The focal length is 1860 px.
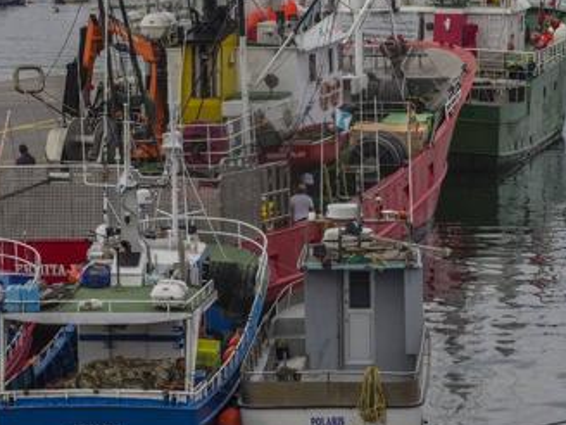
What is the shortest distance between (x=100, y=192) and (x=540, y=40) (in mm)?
37515

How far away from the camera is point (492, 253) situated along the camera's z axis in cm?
4644

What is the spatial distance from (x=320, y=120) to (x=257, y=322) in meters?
13.3

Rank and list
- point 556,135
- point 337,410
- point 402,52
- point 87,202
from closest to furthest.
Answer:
point 337,410
point 87,202
point 402,52
point 556,135

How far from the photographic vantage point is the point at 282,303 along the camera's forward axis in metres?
32.6

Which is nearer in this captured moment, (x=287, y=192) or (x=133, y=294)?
(x=133, y=294)

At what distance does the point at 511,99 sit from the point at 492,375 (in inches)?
1008

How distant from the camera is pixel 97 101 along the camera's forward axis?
39235 millimetres

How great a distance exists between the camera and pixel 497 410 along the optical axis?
31.8m

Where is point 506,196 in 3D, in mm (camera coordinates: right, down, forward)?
(6606, -485, 54917)

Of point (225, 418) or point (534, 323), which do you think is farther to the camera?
point (534, 323)

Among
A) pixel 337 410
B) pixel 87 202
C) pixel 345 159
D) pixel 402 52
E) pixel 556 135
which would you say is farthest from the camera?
pixel 556 135

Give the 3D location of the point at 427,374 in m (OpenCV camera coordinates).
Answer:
(2.27, 2.54, 29.36)

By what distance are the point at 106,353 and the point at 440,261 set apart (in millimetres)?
18610

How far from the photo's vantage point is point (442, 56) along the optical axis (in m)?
56.4

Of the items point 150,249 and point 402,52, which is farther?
point 402,52

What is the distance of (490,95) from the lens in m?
58.0

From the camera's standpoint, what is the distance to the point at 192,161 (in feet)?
121

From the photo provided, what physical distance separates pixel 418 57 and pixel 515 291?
15828mm

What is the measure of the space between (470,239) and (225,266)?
57.6ft

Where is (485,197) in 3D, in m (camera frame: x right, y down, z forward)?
(5.95, -0.43, 54.48)

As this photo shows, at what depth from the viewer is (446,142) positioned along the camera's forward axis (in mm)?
50353

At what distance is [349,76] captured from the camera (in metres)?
46.5
